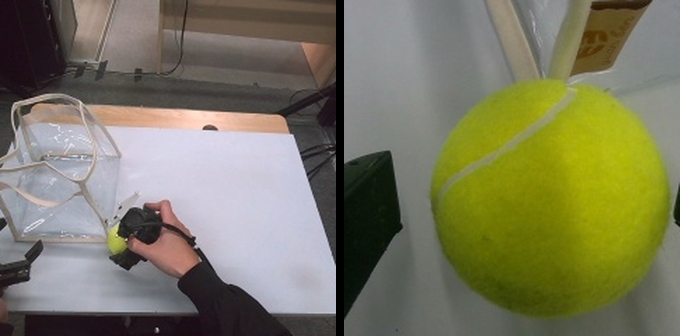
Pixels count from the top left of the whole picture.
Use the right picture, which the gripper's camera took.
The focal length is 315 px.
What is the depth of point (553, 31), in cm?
14.2
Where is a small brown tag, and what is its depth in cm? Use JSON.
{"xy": [606, 29], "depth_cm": 8.7}
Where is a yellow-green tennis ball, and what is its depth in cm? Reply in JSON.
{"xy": [551, 200], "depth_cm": 6.4}
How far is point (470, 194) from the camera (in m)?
0.069
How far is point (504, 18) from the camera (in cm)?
13.9
